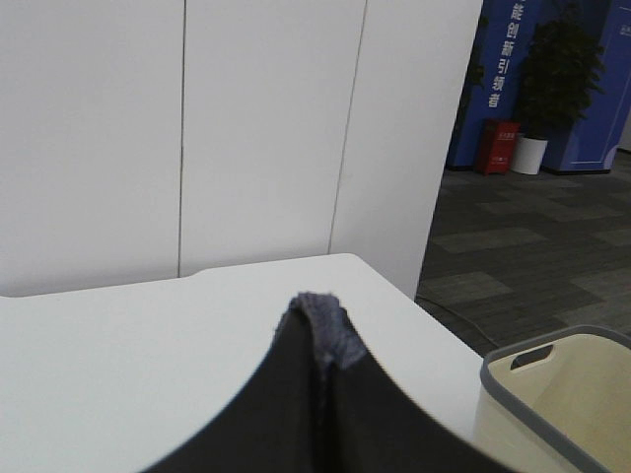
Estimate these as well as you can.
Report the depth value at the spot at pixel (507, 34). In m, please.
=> approx. 5.22 m
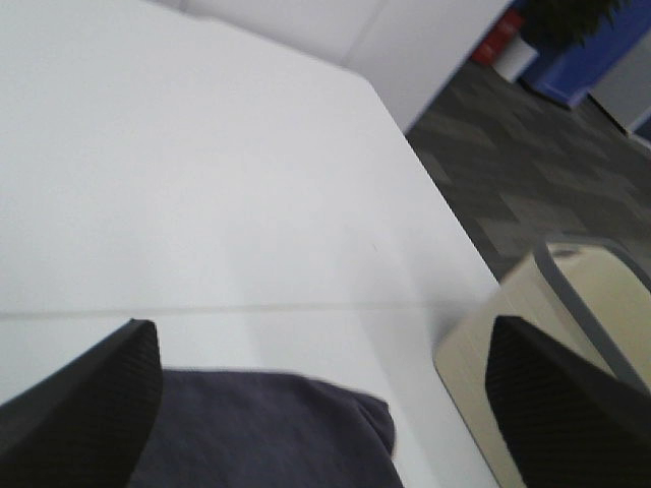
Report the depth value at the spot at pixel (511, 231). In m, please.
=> approx. 3.02 m
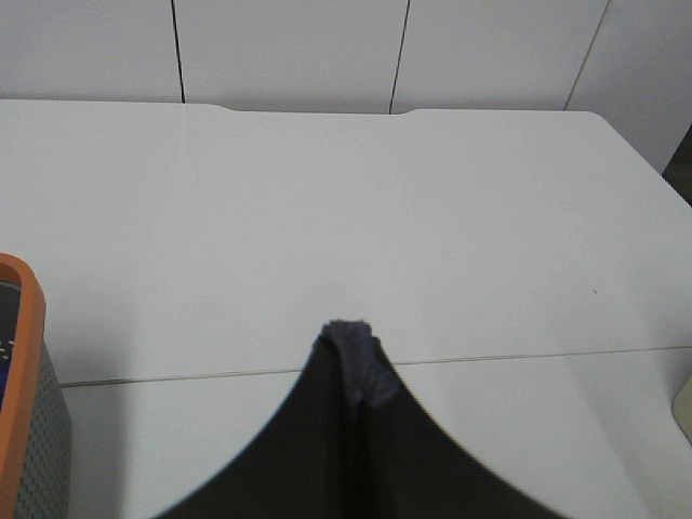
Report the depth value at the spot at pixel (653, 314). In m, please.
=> approx. 0.71 m
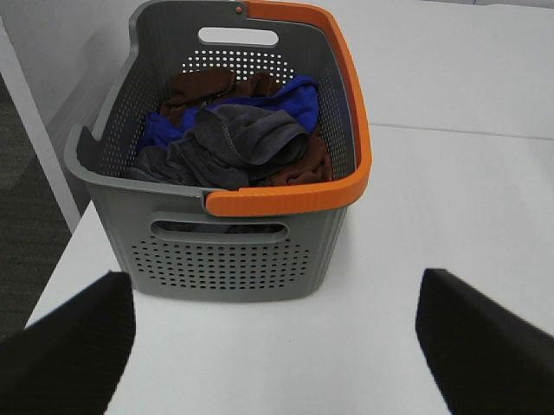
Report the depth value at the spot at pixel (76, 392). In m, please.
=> approx. 0.09 m
